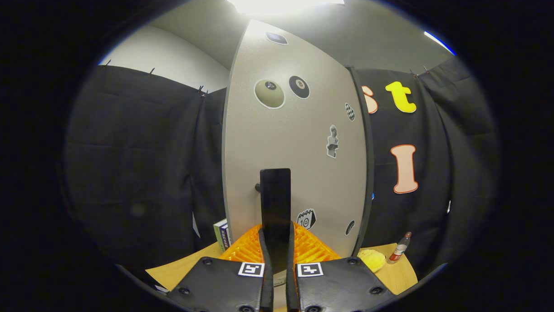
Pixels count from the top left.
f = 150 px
Order the spot at pixel column 196, row 221 and the dark upright handle at pixel column 275, row 208 by distance to the camera: which is closest?
the dark upright handle at pixel column 275, row 208

Depth reading at the spot at pixel column 369, row 197?
approx. 29.4 cm

How far is the spot at pixel column 188, row 107 from me, looking through this camera?
approx. 89.4 cm

Please determine how far apart the spot at pixel column 409, row 170 and the dark upright handle at pixel column 275, row 208 are.
approx. 72.6 cm

If I'm looking through this camera, how far away is the spot at pixel column 409, row 170?
approx. 49.2 cm

How far off is the spot at pixel column 203, row 165 from whoever took this picture?
approx. 93.2 cm

Can you tell me whether the spot at pixel column 216, row 88 or the spot at pixel column 396, row 106 is closer to the camera?
the spot at pixel column 396, row 106

